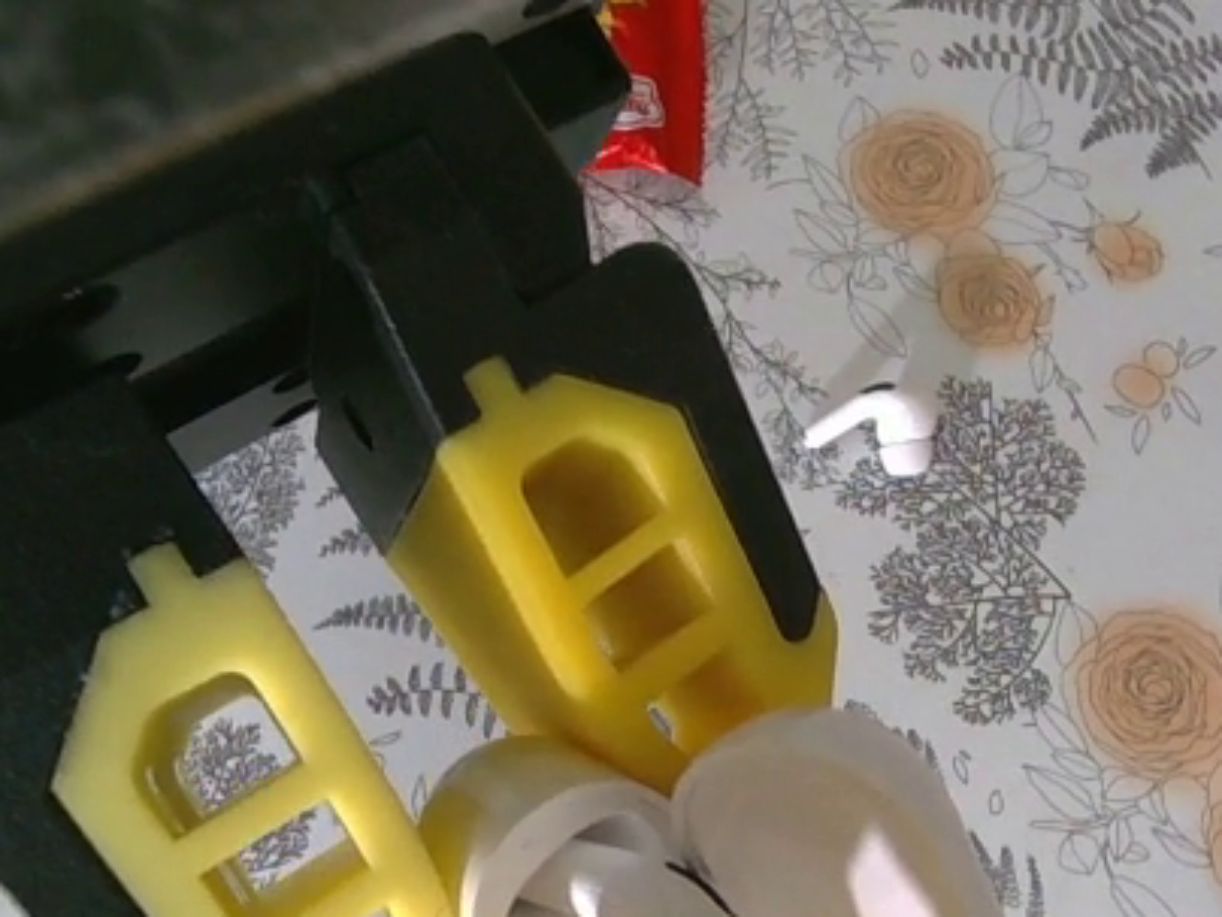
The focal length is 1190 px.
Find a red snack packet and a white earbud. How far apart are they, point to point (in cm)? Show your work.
Red snack packet: pixel (654, 7), depth ≈ 31.3 cm
White earbud: pixel (902, 422), depth ≈ 27.8 cm
Difference in the image plane ≈ 12.8 cm
Depth difference = 31.3 - 27.8 = 3.5 cm
Total distance = √(difference in the image plane² + depth difference²) = √(12.8² + 3.5²) = 13.3 cm
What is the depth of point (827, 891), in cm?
9.7
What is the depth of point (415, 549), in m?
0.115
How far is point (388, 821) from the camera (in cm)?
9.2
